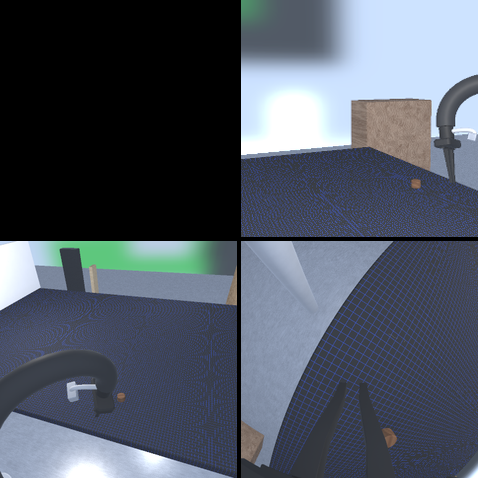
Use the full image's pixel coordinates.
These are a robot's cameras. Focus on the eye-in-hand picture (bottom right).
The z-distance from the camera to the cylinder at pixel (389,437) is 16.6 centimetres.
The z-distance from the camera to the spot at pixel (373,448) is 6.6 centimetres.
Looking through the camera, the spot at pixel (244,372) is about 78.3 centimetres away.
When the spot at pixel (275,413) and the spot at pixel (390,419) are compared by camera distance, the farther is the spot at pixel (275,413).
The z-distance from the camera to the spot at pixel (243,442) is 62.9 centimetres.
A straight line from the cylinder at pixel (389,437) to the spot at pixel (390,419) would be 3.1 centimetres long.
